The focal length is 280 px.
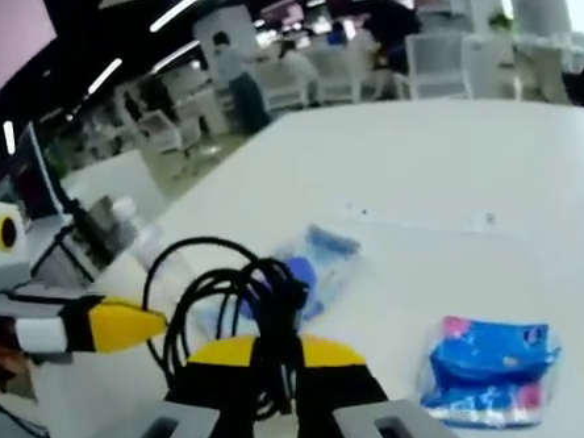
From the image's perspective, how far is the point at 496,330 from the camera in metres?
0.205

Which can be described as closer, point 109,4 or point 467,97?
point 467,97

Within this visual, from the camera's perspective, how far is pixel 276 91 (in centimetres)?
277.4

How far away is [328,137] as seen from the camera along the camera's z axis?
73.3 centimetres

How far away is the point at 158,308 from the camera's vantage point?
39.3 cm

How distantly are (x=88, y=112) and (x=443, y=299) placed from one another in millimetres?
6125

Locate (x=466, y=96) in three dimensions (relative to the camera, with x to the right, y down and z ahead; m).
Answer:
(1.305, -0.889, 1.625)

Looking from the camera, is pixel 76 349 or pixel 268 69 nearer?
pixel 76 349

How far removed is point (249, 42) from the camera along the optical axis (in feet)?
15.059

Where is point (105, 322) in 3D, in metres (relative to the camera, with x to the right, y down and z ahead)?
(-0.105, 0.061, 0.126)

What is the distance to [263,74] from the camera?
8.981ft

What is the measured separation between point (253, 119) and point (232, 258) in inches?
121.69

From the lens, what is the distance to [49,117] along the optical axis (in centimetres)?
355.7

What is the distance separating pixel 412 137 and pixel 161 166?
3.450 meters

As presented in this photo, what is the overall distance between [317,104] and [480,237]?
2.699 m

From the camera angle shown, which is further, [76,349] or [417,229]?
[417,229]

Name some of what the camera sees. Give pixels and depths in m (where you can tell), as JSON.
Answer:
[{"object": "blue-and-white packet", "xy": [317, 259], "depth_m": 0.367}, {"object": "cable", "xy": [215, 288]}, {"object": "small blue pouch", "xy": [489, 371], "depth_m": 0.165}]

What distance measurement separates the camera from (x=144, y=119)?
9.093 ft
